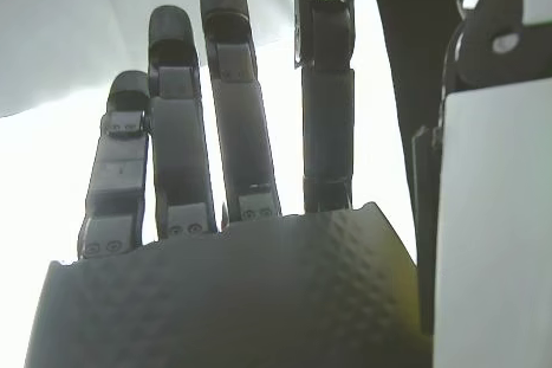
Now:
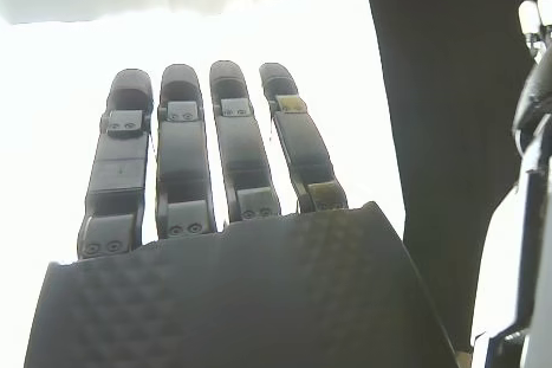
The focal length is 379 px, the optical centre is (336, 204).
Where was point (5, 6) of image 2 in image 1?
out of view
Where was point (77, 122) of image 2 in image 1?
[24, 242]
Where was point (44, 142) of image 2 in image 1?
out of view
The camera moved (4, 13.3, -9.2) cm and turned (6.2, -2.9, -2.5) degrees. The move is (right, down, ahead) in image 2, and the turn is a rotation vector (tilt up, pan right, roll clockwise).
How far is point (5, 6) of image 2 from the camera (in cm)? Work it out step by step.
Match in image 1: out of view, so can't triangulate
Estimated depth ≈ 32.0 cm
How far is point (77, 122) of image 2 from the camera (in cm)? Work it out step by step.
Match in image 1: (24, 242)
Lens distortion: too large to triangulate
Estimated depth ≈ 37.4 cm
